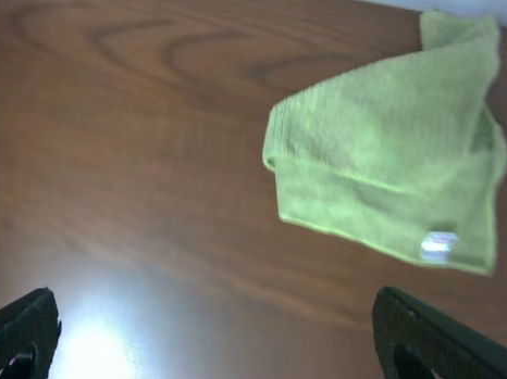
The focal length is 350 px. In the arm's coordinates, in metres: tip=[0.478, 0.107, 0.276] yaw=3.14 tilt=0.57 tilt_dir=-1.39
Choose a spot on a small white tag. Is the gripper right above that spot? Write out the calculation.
Small white tag: pixel (439, 241)
Where the gripper would land: (242, 253)
Error right in the picture ≈ 0.192 m
Error up in the picture ≈ 0.014 m
Picture right, in the arm's axes = (cos(yaw), sin(yaw)) = (cos(3.14), sin(3.14)) = (-1.000, 0.002)
Picture up, in the arm's axes = (-sin(yaw), cos(yaw)) = (-0.002, -1.000)
Move = error right * picture right + error up * picture up = 0.192 * (-1.000, 0.002) + 0.014 * (-0.002, -1.000) = (-0.192, -0.014) m
Target = tip + move = (0.478, 0.107) + (-0.192, -0.014) = (0.286, 0.093) m
Length of the move = sqrt((-0.192)^2 + (-0.014)^2) = 0.193 m
Lined up (within 0.02 m)? 0.193 >= 0.02, so no
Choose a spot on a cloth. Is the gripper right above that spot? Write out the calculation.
Cloth: pixel (385, 154)
Where the gripper would land: (242, 253)
Error right in the picture ≈ 0.143 m
Error up in the picture ≈ 0.099 m
Picture right, in the arm's axes = (cos(yaw), sin(yaw)) = (cos(3.14), sin(3.14)) = (-1.000, 0.002)
Picture up, in the arm's axes = (-sin(yaw), cos(yaw)) = (-0.002, -1.000)
Move = error right * picture right + error up * picture up = 0.143 * (-1.000, 0.002) + 0.099 * (-0.002, -1.000) = (-0.143, -0.099) m
Target = tip + move = (0.478, 0.107) + (-0.143, -0.099) = (0.335, 0.008) m
Length of the move = sqrt((-0.143)^2 + (-0.099)^2) = 0.174 m
Lined up (within 0.02 m)? 0.174 >= 0.02, so no
